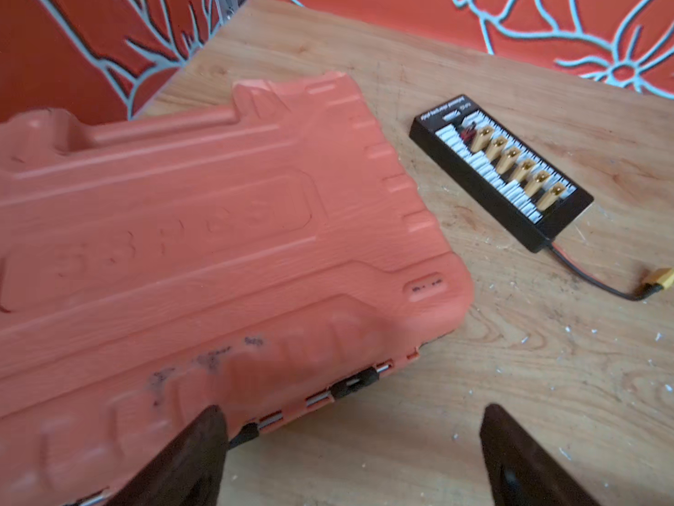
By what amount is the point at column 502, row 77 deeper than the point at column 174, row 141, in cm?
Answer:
16.0
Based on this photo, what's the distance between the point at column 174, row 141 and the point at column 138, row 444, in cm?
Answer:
14.2
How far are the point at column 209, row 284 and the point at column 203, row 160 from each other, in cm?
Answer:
7.4
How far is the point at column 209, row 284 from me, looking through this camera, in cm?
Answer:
14.1
